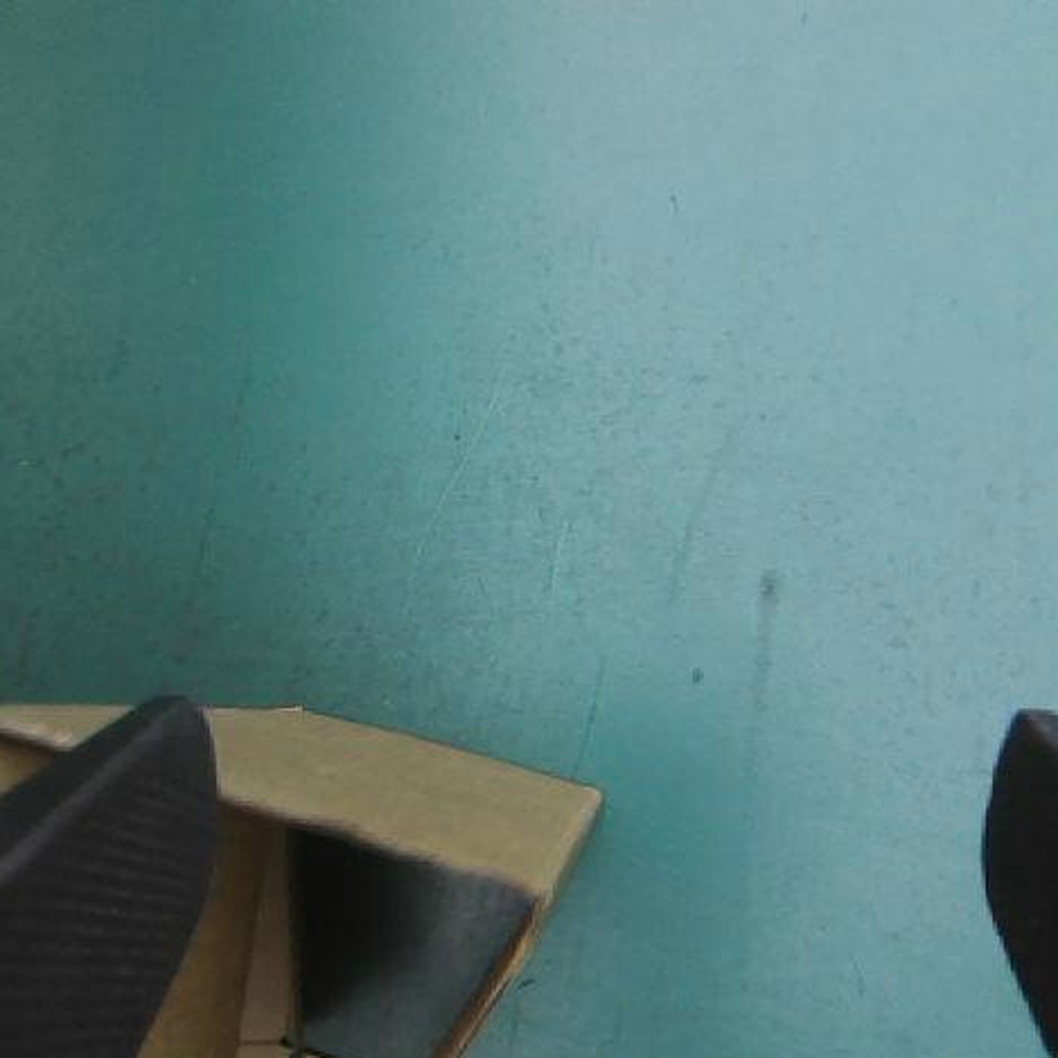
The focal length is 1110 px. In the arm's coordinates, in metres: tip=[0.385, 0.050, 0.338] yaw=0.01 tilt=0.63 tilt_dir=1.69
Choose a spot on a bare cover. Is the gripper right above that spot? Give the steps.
Bare cover: at (777, 339)
Spot straight below the gripper: (645, 785)
Gap right in the picture ≈ 0.045 m
Gap up in the picture ≈ 0.156 m
Picture right, in the arm's axes = (cos(yaw), sin(yaw)) = (cos(0.01), sin(0.01)) = (1.000, 0.010)
Picture up, in the arm's axes = (-sin(yaw), cos(yaw)) = (-0.010, 1.000)
Move = gap right × picture right + gap up × picture up = 0.045 × (1.000, 0.010) + 0.156 × (-0.010, 1.000) = (0.043, 0.156) m
Target = tip + move = (0.385, 0.050) + (0.043, 0.156) = (0.428, 0.206) m
Distance to move = √(0.043² + 0.156²) = 0.162 m
Lined up (within 0.02 m)? 0.162 ≥ 0.02, so no
